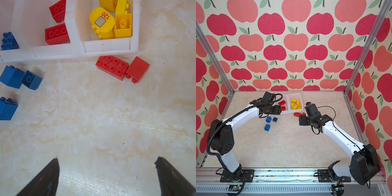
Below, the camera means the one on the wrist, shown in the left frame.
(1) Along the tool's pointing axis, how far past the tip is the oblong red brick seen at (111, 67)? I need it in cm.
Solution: roughly 18.4 cm
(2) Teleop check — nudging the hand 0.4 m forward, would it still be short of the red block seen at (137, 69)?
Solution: no
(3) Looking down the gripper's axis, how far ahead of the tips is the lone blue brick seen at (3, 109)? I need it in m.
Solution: roughly 0.169 m
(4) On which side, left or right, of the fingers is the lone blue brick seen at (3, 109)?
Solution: left
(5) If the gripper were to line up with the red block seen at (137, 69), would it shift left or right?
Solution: right
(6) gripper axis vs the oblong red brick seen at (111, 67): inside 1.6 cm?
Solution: no
